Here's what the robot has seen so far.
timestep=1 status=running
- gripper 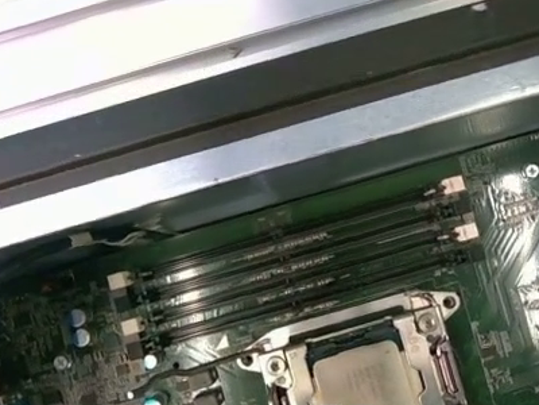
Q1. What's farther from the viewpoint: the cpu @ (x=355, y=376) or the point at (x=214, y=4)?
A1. point at (x=214, y=4)

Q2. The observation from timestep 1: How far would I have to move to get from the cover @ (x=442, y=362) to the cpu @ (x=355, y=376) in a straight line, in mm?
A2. 39

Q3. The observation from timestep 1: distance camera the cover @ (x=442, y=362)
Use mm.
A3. 224

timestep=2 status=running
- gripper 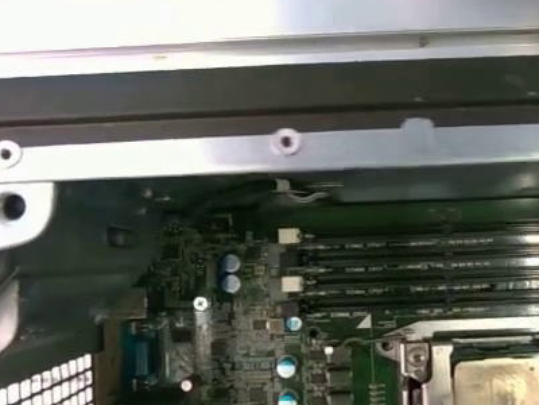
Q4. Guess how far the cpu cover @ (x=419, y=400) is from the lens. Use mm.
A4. 224

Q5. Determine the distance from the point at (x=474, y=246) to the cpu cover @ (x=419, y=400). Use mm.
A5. 71

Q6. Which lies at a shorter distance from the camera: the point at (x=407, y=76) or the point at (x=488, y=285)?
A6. point at (x=407, y=76)

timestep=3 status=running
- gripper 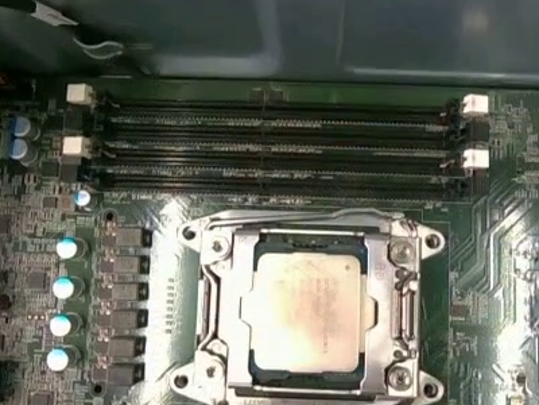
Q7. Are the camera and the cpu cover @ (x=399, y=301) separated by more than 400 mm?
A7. No.

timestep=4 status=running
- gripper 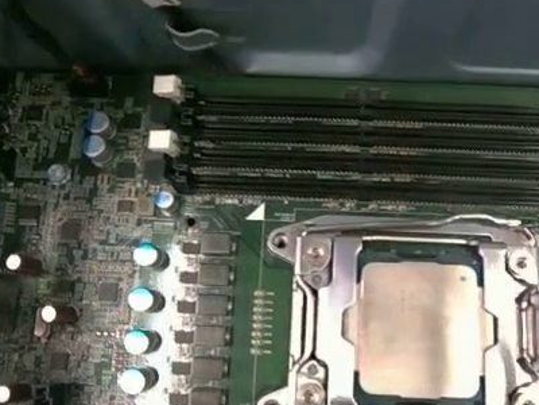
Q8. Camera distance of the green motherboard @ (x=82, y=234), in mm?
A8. 193

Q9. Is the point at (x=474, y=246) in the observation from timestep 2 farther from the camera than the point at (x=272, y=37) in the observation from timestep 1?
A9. No.

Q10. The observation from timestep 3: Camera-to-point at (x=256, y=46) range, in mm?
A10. 198

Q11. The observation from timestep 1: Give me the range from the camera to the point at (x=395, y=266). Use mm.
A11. 234

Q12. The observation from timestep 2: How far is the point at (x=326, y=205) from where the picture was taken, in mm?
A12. 239

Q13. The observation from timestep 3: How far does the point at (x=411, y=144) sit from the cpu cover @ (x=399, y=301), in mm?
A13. 61

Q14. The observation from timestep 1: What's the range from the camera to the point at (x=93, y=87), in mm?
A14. 283

